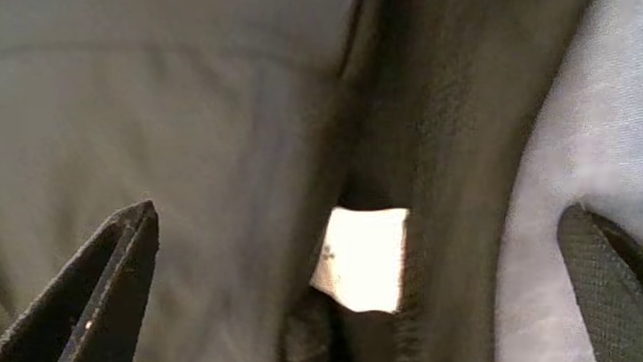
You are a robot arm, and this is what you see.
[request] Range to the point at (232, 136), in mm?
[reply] 138 millimeters
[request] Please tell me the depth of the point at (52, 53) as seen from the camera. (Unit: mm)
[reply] 170 millimeters
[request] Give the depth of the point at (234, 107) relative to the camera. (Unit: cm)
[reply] 13.7 centimeters
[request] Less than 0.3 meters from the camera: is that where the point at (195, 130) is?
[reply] yes
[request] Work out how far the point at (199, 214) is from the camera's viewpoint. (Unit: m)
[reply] 0.148 meters
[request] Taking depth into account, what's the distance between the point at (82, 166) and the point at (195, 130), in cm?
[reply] 5.0 centimeters
